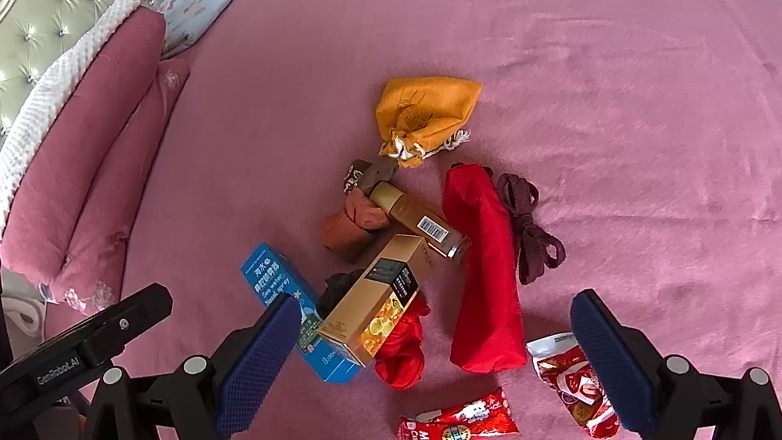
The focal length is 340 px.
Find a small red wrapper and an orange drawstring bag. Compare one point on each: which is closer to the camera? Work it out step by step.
Small red wrapper: at (457, 420), depth ~ 24.2 cm
Orange drawstring bag: at (427, 114), depth ~ 39.1 cm
Depths: 24.2 < 39.1
Closer to the camera: small red wrapper
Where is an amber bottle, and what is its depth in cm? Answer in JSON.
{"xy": [419, 219], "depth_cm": 32.1}
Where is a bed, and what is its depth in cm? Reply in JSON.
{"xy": [600, 51], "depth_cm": 39.4}
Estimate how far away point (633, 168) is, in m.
0.318
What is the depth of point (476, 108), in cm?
39.4
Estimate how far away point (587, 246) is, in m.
0.299
